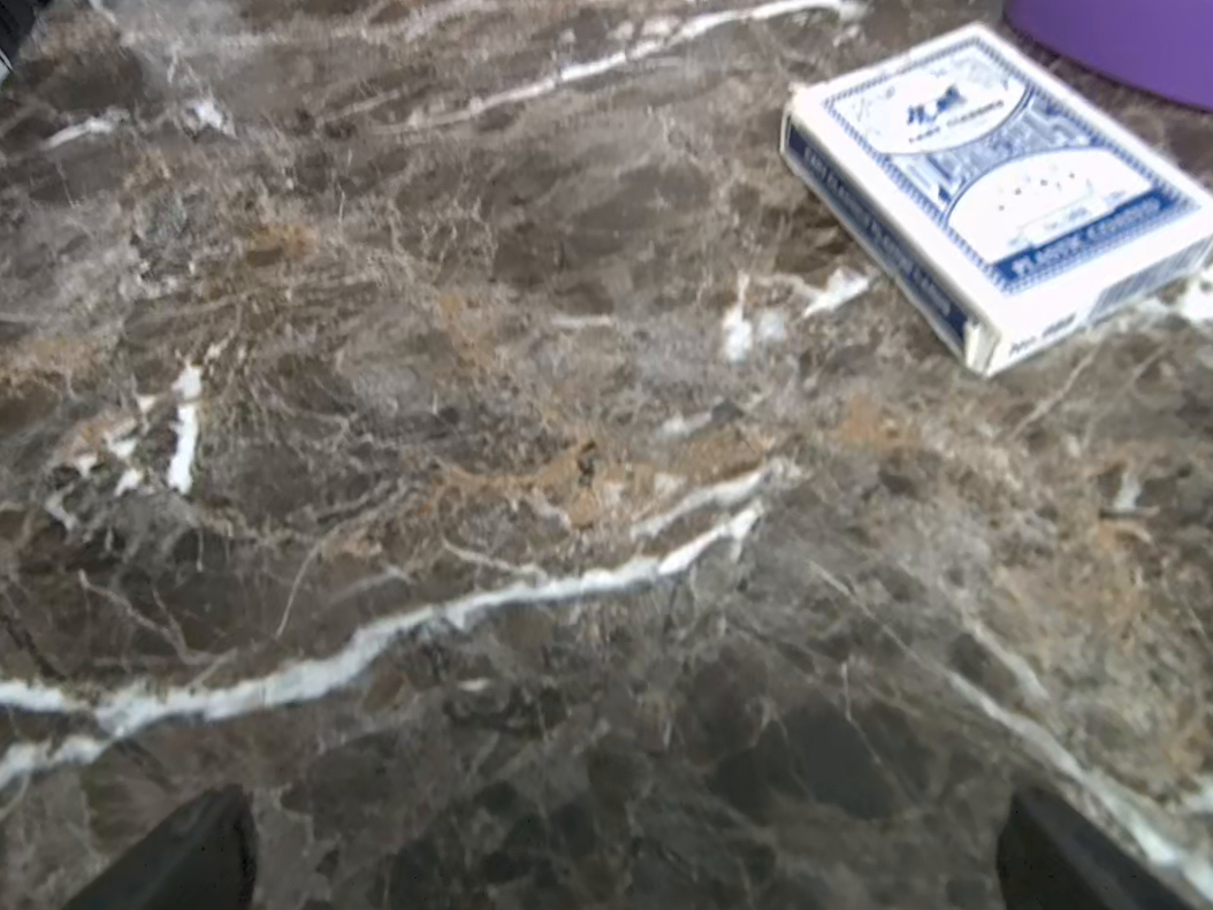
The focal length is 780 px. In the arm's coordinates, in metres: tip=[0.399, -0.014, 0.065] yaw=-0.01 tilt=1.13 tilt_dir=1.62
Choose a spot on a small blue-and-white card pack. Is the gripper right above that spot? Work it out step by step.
Small blue-and-white card pack: at (1012, 206)
Spot straight below the gripper: (641, 883)
Offset right in the image ≈ 0.097 m
Offset up in the image ≈ 0.130 m
Image right, in the arm's axes = (cos(yaw), sin(yaw)) = (cos(-0.01), sin(-0.01)) = (1.000, -0.010)
Image up, in the arm's axes = (-sin(yaw), cos(yaw)) = (0.010, 1.000)
Move = offset right · image right + offset up · image up = 0.097 · (1.000, -0.010) + 0.130 · (0.010, 1.000) = (0.098, 0.129) m
New position = tip + move = (0.399, -0.014) + (0.098, 0.129) = (0.497, 0.115) m
Distance to move = √(0.098² + 0.129²) = 0.162 m
Lined up (within 0.02 m)? 0.162 ≥ 0.02, so no
